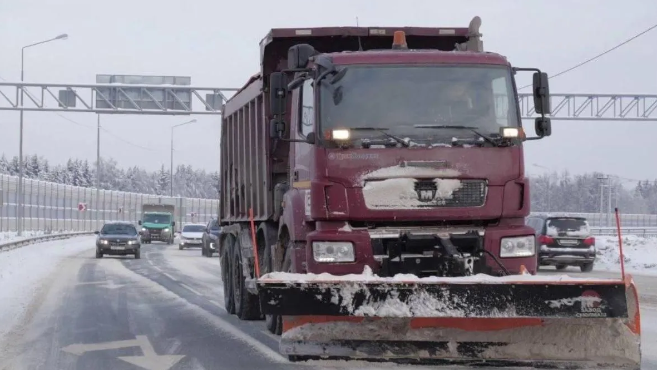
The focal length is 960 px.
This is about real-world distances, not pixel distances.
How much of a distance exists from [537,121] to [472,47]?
192 cm

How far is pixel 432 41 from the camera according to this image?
458 inches

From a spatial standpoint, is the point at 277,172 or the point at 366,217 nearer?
the point at 366,217

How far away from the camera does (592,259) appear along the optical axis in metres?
26.9

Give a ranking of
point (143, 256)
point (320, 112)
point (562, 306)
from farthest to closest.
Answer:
1. point (143, 256)
2. point (320, 112)
3. point (562, 306)

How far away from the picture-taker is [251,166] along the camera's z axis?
12.9 metres

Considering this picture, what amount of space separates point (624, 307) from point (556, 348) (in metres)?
0.81

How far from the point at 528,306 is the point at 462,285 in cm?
55

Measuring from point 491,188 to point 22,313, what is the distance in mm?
8717

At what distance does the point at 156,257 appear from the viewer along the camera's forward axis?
40.3m

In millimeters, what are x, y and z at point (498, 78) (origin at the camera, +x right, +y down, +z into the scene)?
(1687, -1057, 9532)

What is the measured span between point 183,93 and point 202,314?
3791 centimetres

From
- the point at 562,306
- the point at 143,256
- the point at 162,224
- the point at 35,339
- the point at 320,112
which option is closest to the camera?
the point at 562,306

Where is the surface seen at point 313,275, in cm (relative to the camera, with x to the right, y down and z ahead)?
(-13, 77, 823)

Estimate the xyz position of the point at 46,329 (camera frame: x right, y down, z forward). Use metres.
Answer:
(-3.66, 1.88, 12.45)

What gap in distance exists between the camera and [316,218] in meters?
8.93

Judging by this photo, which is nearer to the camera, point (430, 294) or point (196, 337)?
point (430, 294)

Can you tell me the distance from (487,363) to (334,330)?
1.37m

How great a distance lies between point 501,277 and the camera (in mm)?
8014

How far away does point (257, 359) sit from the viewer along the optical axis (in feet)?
31.0

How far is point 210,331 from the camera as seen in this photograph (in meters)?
12.0

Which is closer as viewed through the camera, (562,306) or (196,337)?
(562,306)

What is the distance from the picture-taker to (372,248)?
28.7ft
